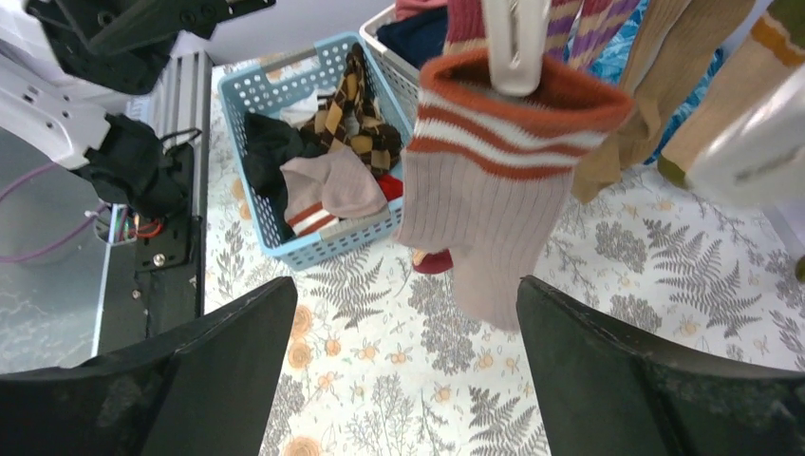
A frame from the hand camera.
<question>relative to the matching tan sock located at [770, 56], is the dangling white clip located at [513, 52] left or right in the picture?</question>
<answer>left</answer>
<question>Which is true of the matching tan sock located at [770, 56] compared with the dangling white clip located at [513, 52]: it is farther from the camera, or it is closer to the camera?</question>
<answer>farther</answer>
